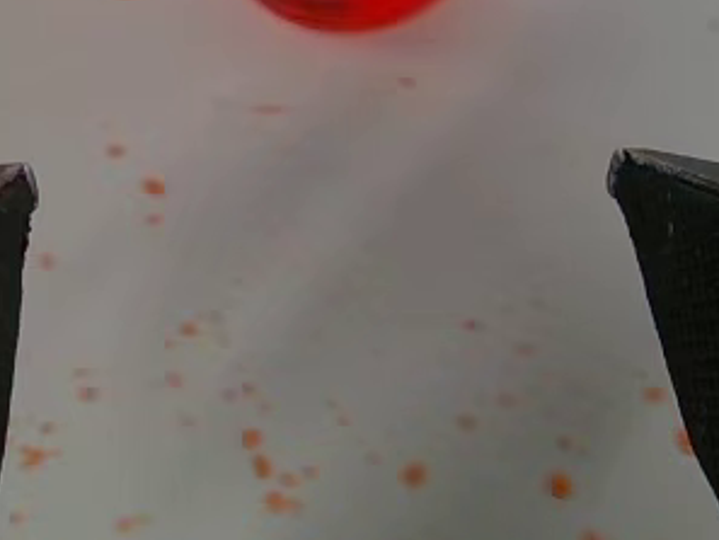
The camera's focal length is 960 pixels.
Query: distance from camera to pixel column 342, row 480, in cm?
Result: 19.8 cm.
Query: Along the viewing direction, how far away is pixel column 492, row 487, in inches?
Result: 7.7 in, roughly.
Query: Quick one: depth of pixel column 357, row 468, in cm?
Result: It's about 19.9 cm away.
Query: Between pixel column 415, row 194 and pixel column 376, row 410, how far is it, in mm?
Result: roughly 50 mm
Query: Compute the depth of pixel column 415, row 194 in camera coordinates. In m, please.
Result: Close to 0.222 m.
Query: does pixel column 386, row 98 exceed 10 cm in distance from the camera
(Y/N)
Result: Y.
